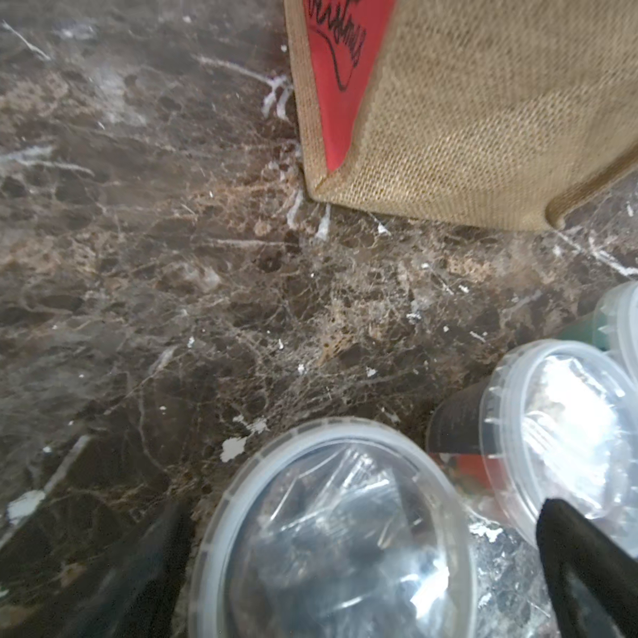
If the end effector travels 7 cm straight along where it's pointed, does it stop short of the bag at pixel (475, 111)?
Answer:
yes
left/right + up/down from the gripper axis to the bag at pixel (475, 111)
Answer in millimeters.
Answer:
right 47 mm / up 93 mm
